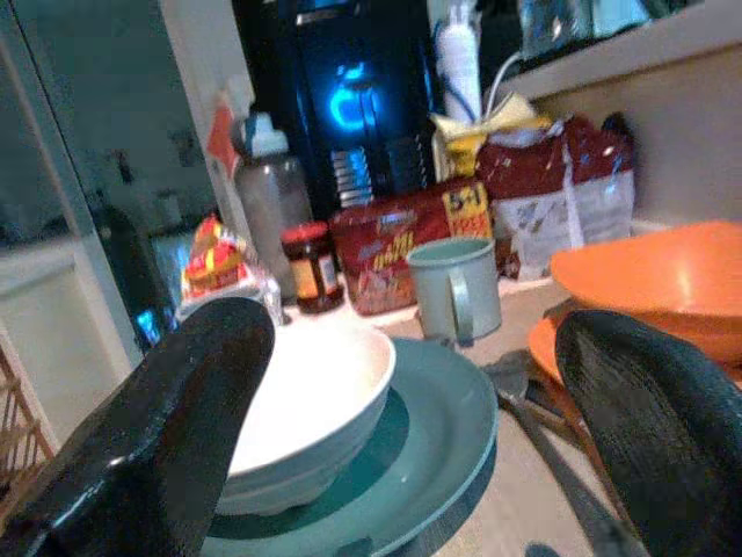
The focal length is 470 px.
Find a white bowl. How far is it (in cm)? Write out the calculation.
Position in the image: (302, 406)
Opposite edges: (280, 512), (344, 326)
Size in the image = √((344 - 280)² + (512 - 326)²) = 197 px
Real size ≈ 12.5 cm
Distance = focal length · real size / size in the image = 470 · 12.5 / 197 = 29.8 cm
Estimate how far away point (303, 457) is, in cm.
20.8
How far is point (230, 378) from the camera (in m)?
0.08
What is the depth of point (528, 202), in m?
0.51
